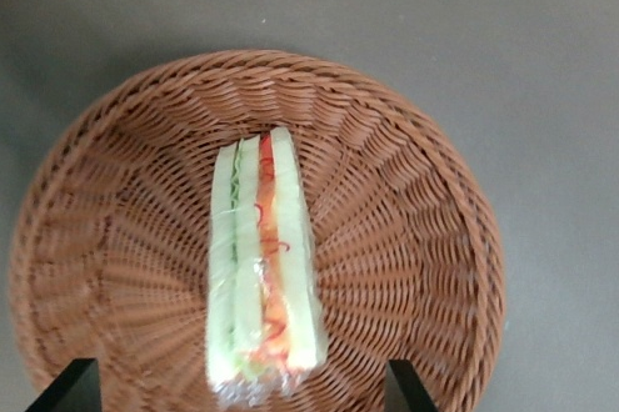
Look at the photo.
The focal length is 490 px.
gripper advance needed to reach the sandwich @ (260,269) (centimeters)	7.2
the sandwich @ (260,269) left/right from fingers (centimeters)	right by 0.2
Image-frame vertical shift to point the fingers at the sandwich @ (260,269)	up
